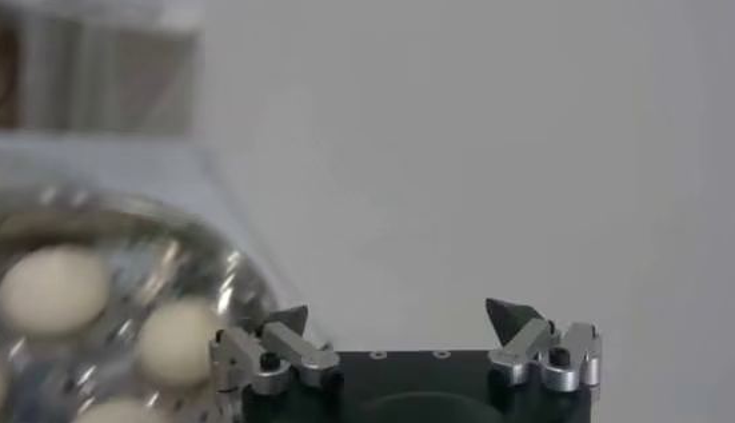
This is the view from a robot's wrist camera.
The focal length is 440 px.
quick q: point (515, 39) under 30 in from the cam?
Yes.

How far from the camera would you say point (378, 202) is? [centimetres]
57.1 cm.

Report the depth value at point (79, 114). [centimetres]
140.9 cm.

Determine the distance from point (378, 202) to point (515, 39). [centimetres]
25.2 cm.

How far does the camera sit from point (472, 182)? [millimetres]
469 mm.

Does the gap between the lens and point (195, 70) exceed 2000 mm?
No.

